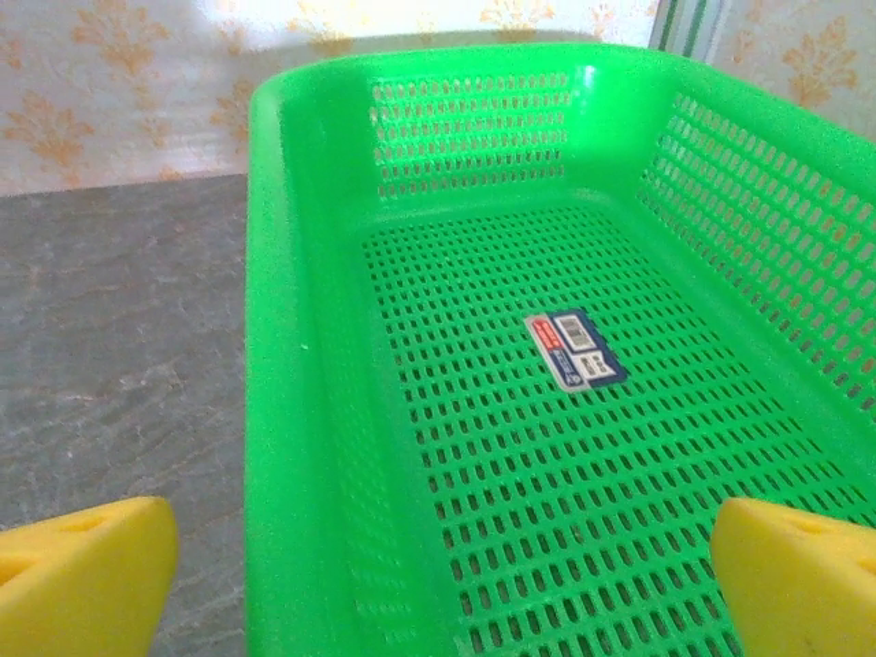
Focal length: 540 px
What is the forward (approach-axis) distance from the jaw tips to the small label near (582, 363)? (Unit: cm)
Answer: roughly 15.6 cm
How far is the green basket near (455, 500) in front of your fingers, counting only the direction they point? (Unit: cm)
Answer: roughly 8.8 cm
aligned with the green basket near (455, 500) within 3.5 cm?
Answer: no
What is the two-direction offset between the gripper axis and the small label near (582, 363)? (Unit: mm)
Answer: right by 67 mm, down by 58 mm
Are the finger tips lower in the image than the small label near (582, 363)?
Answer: yes
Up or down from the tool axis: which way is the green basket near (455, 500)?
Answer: down
